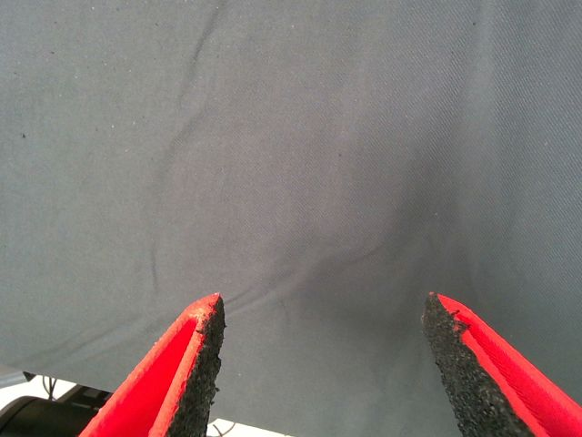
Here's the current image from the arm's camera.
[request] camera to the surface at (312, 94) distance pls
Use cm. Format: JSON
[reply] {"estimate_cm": 16.7}
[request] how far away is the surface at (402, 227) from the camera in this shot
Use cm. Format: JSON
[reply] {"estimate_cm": 18.2}
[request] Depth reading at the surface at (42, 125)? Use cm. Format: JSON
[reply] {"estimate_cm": 17.8}
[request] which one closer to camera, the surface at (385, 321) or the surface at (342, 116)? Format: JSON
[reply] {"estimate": "surface at (342, 116)"}
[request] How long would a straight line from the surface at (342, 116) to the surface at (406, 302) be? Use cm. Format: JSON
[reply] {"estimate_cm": 10.5}
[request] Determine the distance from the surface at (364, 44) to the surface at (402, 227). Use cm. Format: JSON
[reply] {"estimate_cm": 9.0}
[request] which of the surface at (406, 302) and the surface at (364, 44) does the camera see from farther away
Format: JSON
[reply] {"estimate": "surface at (406, 302)"}
